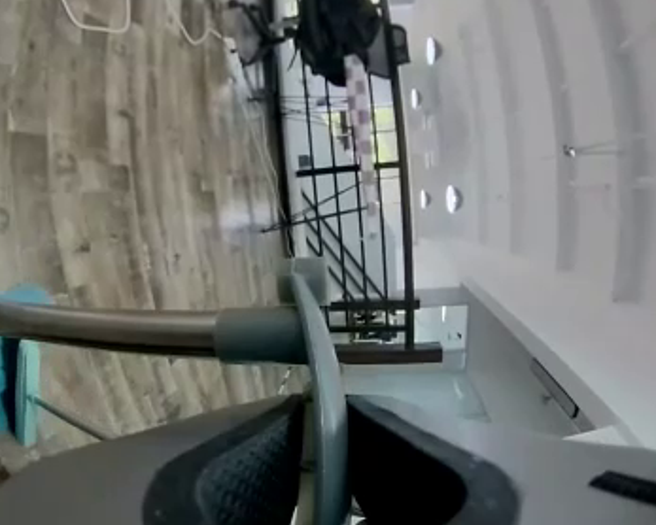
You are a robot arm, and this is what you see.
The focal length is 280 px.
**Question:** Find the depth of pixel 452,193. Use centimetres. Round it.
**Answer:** The camera is 537 cm from pixel 452,193.

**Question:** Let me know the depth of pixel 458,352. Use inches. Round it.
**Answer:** 201 in.

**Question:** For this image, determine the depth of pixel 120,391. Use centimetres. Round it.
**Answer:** Maybe 68 cm.

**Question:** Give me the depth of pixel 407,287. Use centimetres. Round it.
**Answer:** Roughly 238 cm from the viewpoint.

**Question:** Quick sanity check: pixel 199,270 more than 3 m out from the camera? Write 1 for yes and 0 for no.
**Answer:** 0

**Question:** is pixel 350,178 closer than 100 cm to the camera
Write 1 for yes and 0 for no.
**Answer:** 0

